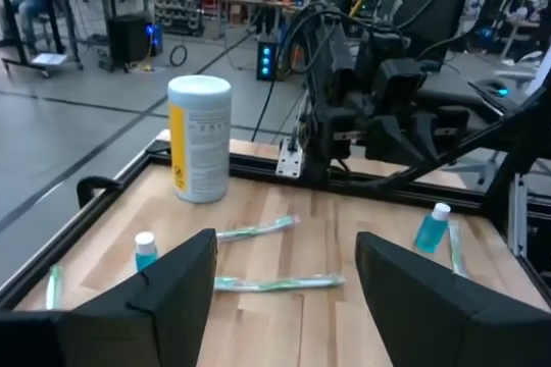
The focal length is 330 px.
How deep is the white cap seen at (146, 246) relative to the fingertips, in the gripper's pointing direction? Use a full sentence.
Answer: To be level with the white cap seen at (146, 246), the gripper must still advance 26.1 cm.
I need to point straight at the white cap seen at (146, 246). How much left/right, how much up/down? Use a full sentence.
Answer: The gripper is lined up with the white cap seen at (146, 246) once it moves 14.7 cm left and 15.2 cm down.
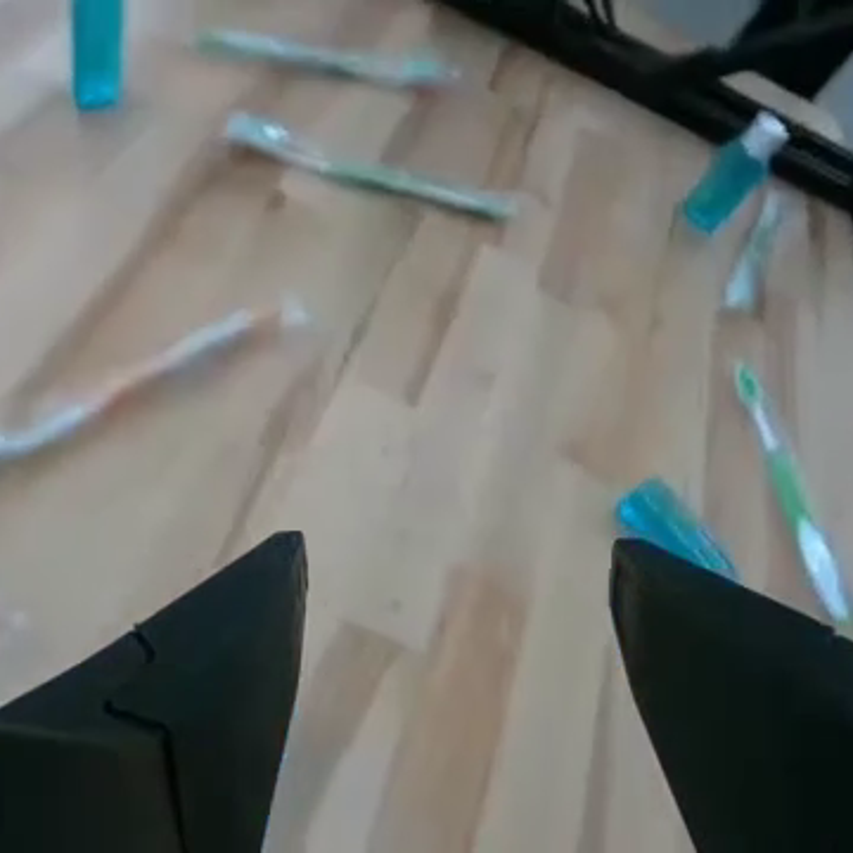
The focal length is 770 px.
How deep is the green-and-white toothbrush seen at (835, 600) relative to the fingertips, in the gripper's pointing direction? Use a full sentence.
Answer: To be level with the green-and-white toothbrush seen at (835, 600), the gripper must still advance 24.9 cm.
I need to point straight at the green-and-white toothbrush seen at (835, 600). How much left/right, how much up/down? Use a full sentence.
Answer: The gripper is lined up with the green-and-white toothbrush seen at (835, 600) once it moves 22.1 cm right and 16.2 cm down.
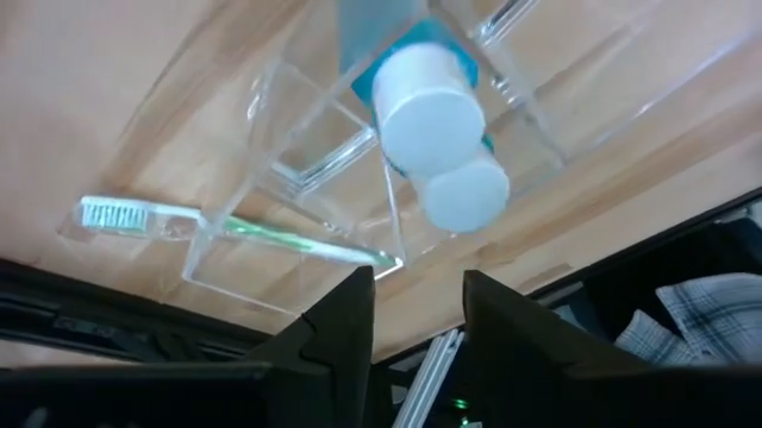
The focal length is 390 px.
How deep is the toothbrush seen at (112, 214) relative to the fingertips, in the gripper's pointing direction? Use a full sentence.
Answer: To be level with the toothbrush seen at (112, 214), the gripper must still advance 9.3 cm.
